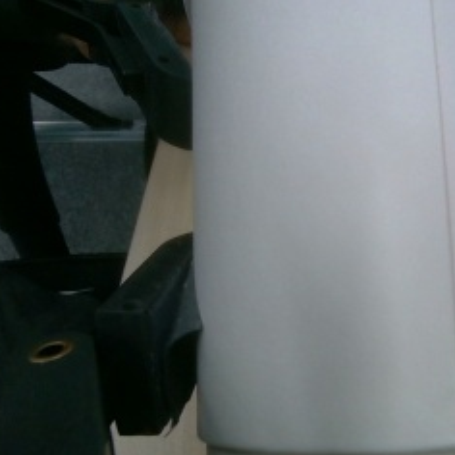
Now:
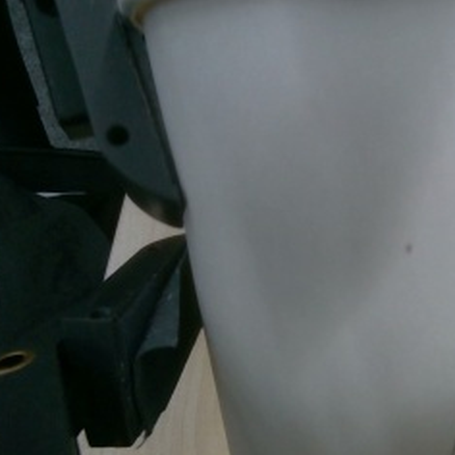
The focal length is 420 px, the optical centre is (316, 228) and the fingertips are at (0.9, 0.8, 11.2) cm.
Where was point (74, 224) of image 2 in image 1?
[88, 311]
